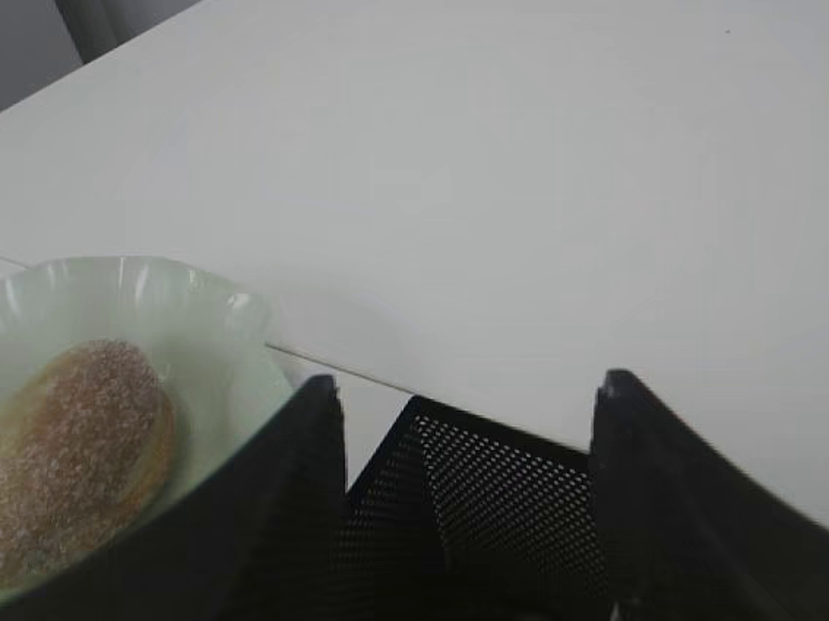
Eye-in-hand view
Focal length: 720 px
How far do the fingertips need to slide left or right to match up with the bread at pixel [89, 430] in cm?
=> 13.9 to the left
Looking through the gripper camera, what's the vertical distance between the gripper's aim line and the bread at pixel [89, 430] in cm?
=> 10.3 down
The bread at pixel [89, 430]: still ahead of the fingertips after they advance 9.4 cm in the direction they face?
=> yes
